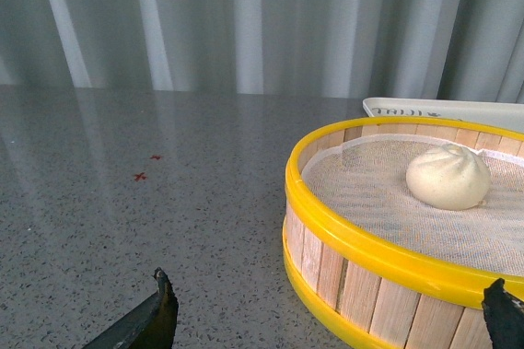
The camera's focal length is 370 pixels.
Q1. Sideways adjustment for the yellow-rimmed steamer basket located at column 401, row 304?
A1. 39mm right.

Q2. How far forward must the end effector still travel before its fingertips come level with the yellow-rimmed steamer basket?
A2. 45mm.

Q3. in the cam frame, jaws up or down toward the yellow-rimmed steamer basket
A3. Down.

